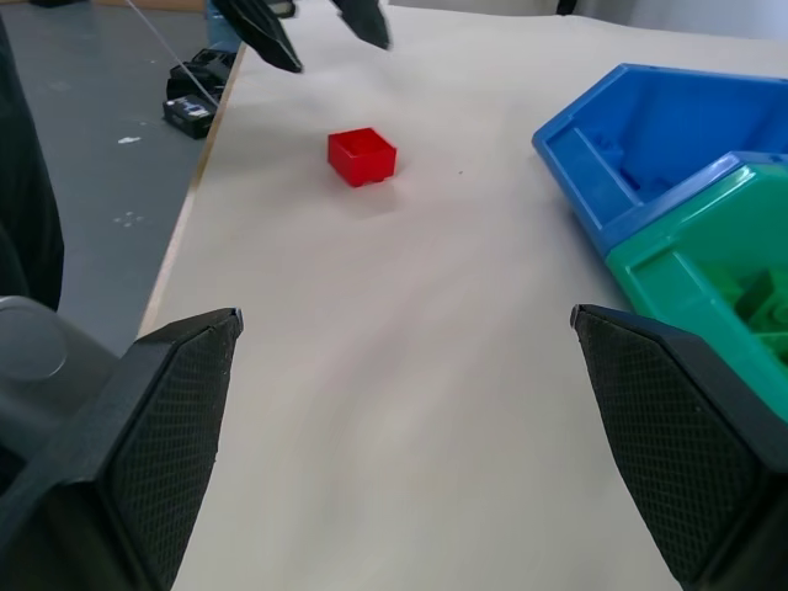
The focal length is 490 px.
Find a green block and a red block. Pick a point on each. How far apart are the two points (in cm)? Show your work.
Green block: at (712, 253), depth: about 21.2 cm
Red block: at (362, 156), depth: about 28.6 cm
Gap across the image: about 16.9 cm
Depth gap = 28.6 - 21.2 = 7.4 cm
Distance = sqrt(gap across the image^2 + depth gap^2) = sqrt(16.9^2 + 7.4^2) = 18.4 cm
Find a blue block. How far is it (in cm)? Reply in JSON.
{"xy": [655, 134], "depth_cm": 30.0}
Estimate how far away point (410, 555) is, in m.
0.150
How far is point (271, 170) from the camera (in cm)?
31.1
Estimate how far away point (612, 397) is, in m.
0.086
